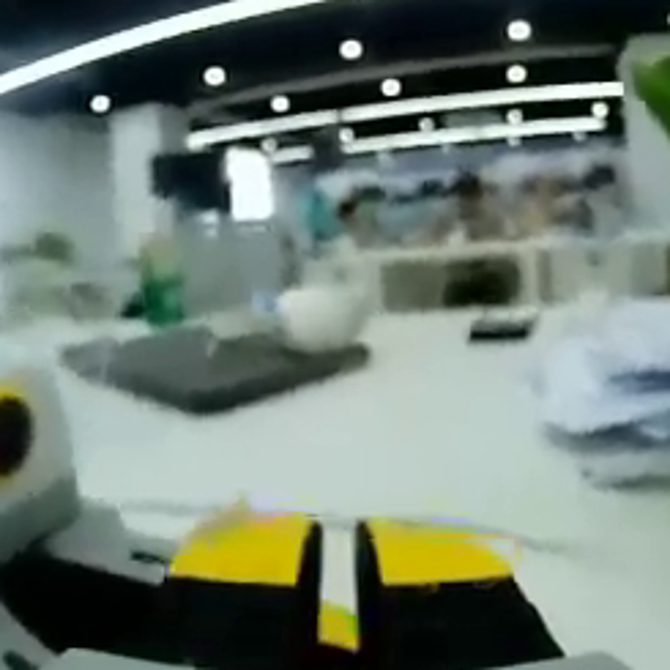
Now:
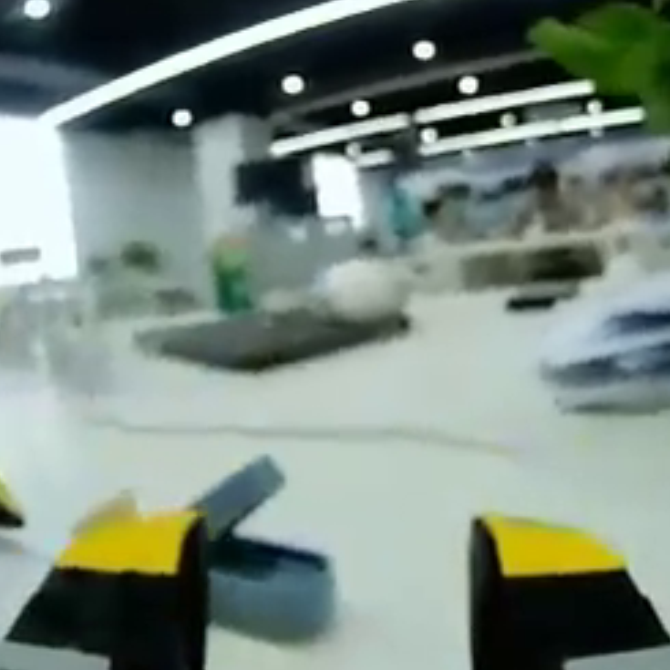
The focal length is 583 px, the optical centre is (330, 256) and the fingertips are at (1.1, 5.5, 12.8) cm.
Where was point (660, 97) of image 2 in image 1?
out of view
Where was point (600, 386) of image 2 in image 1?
[623, 455]
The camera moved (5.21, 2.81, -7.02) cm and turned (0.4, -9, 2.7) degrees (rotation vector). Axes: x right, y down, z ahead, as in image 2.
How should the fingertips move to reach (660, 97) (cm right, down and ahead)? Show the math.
Same point in image 1: out of view, so can't triangulate
Depth: about 23.8 cm
Right of the camera: about 15.7 cm
Down from the camera: about -7.6 cm
Offset = (right, down, depth) - fingertips = (15.7, -7.6, 23.8) - (1.1, 5.5, 12.8) = (14.6, -13.1, 11.0) cm
Would the fingertips close on that exact spot? no
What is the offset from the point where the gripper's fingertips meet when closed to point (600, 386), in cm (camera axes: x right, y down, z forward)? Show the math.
Same point in image 1: (623, 455)
Lens distortion: too large to triangulate
Depth: about 33.8 cm
Right of the camera: about 17.3 cm
Down from the camera: about 8.3 cm
Offset = (right, down, depth) - fingertips = (17.3, 8.3, 33.8) - (1.1, 5.5, 12.8) = (16.2, 2.8, 21.0) cm
Would the fingertips close on that exact spot? no
